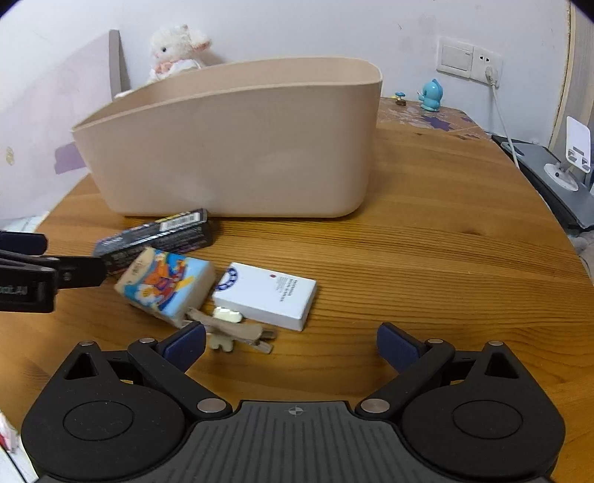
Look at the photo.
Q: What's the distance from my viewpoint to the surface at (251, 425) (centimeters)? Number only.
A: 5.1
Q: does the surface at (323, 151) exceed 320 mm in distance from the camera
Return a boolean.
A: False
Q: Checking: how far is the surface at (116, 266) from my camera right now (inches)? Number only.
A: 8.1
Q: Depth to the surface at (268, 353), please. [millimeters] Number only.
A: 159
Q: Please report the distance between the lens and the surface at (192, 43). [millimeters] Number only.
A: 418
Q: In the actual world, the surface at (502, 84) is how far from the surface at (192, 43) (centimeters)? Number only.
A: 71.5
